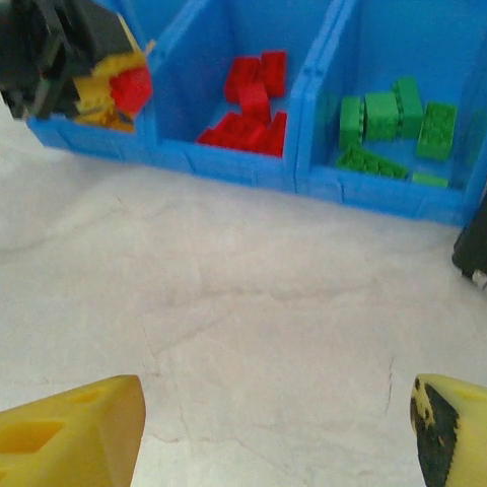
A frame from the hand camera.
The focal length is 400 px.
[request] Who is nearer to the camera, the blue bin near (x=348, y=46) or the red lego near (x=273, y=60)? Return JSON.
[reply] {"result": "blue bin"}
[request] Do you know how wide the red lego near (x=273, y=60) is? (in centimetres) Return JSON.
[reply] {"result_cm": 3.1}
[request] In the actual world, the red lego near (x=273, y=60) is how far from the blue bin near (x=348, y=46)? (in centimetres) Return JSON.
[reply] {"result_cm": 11.9}
